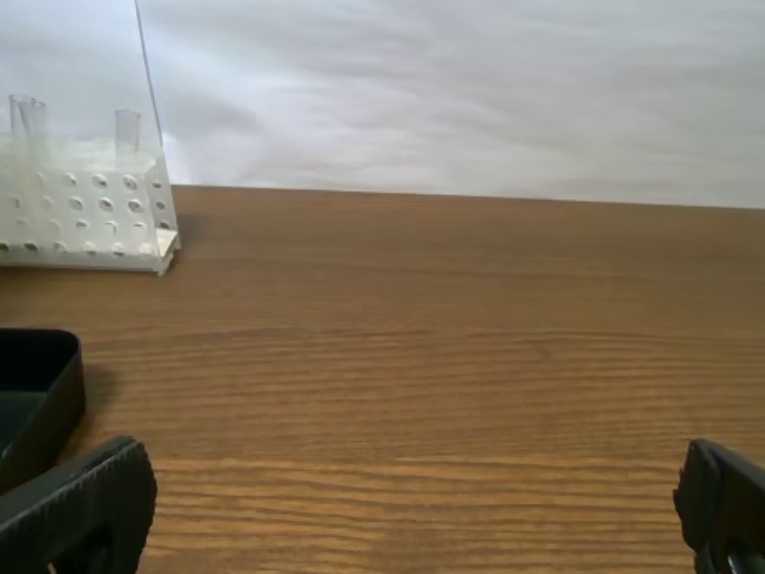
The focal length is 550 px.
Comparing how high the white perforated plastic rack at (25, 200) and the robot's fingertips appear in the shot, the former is higher.
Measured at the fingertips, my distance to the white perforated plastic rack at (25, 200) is 439 millimetres.
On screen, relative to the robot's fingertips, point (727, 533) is lower.
